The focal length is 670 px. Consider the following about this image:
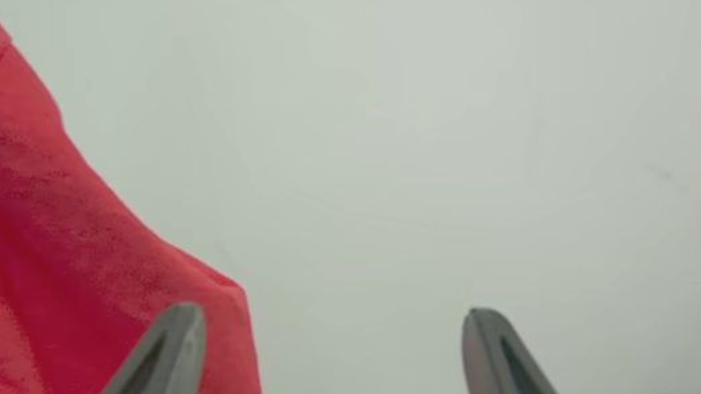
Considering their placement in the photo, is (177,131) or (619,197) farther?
(177,131)

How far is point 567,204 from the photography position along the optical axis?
1.982ft

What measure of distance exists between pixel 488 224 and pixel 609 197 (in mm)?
109

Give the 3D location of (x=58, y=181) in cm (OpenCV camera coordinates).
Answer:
(-7.1, -0.4, 16.1)

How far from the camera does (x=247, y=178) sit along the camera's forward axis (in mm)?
666

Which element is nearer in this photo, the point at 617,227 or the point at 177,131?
the point at 617,227

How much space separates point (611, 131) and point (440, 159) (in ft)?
0.48

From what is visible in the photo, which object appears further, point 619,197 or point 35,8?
point 35,8

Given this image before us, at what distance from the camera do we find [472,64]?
59.3 cm

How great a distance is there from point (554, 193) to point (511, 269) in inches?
3.23

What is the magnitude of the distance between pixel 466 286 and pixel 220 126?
287 mm

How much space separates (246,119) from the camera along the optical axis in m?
0.65

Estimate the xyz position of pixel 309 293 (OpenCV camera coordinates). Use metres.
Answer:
(-0.043, 0.101, 0.683)

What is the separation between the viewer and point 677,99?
56.3cm

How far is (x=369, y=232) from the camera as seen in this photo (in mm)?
652

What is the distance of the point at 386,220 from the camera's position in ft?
2.12

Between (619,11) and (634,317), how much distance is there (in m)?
0.27

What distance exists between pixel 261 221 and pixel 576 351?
0.34m

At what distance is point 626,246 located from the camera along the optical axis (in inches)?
23.69

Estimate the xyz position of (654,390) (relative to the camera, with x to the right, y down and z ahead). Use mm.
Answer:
(299, 190, 631)

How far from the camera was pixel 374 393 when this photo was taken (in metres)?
0.70
